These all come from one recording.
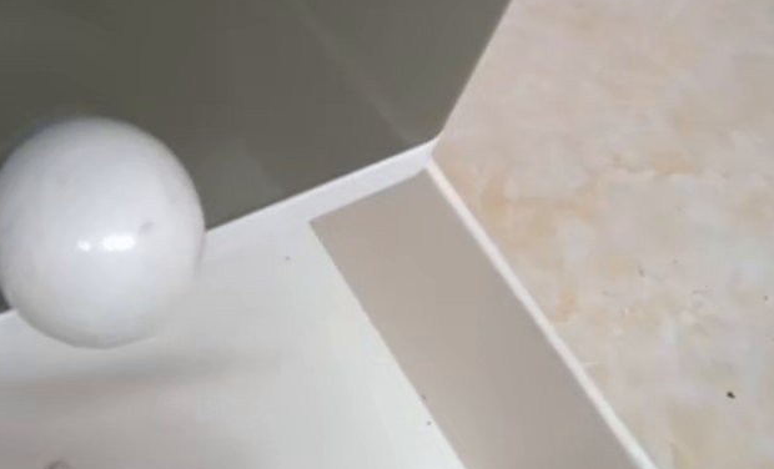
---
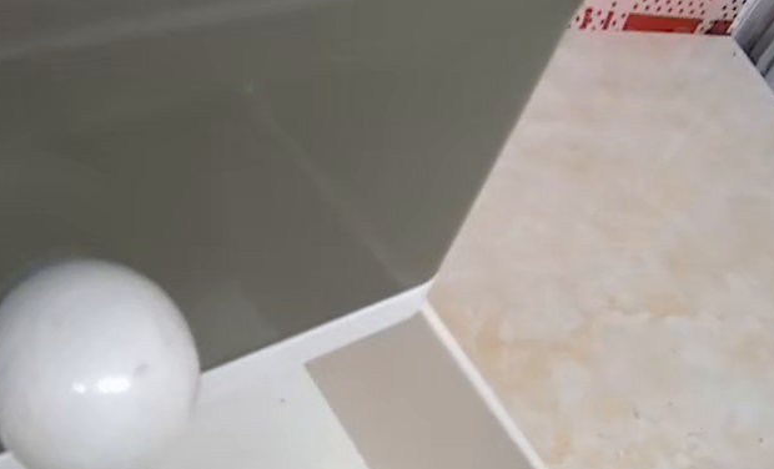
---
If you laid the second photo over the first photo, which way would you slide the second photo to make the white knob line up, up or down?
up
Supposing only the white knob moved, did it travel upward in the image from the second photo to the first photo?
yes
